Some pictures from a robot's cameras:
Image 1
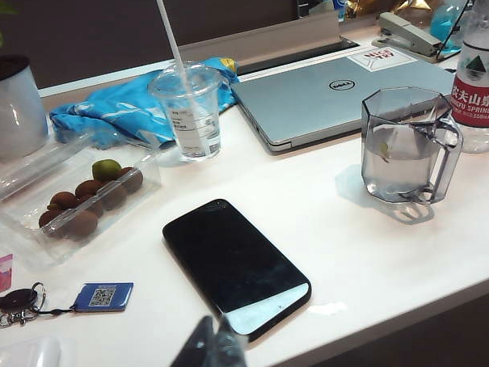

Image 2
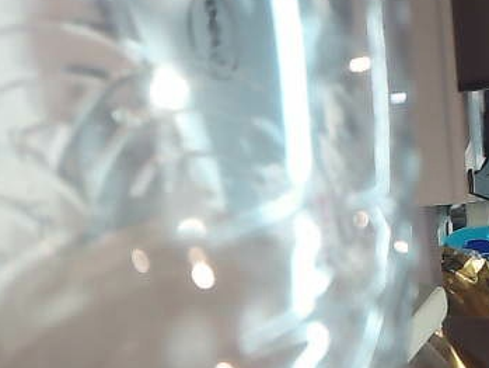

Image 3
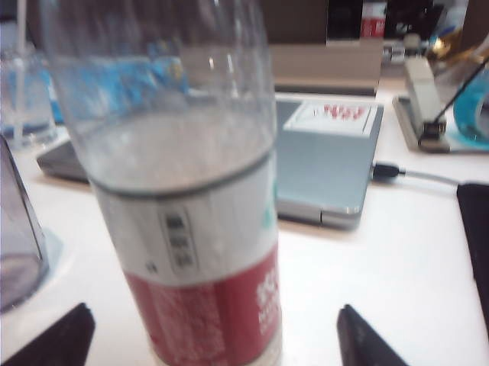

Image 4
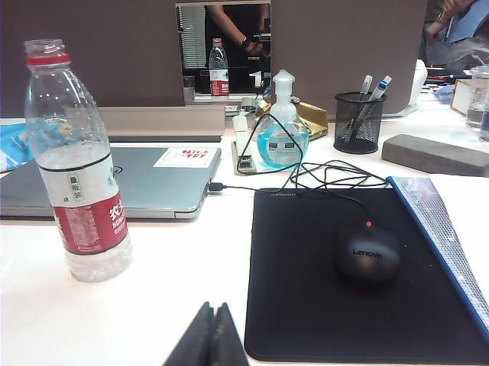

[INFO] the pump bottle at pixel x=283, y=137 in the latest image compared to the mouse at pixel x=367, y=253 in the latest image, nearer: The mouse
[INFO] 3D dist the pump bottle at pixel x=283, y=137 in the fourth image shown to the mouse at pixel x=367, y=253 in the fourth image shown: 28cm
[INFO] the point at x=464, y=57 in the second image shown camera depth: 54cm
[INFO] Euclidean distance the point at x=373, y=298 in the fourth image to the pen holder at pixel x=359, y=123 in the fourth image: 39cm
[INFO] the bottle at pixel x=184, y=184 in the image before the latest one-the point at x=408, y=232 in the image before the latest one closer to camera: The bottle at pixel x=184, y=184 in the image before the latest one
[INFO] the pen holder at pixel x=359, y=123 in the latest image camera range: 63cm
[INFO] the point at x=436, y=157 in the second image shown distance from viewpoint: 53cm
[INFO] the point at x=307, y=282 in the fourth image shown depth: 34cm
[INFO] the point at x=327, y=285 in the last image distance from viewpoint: 34cm
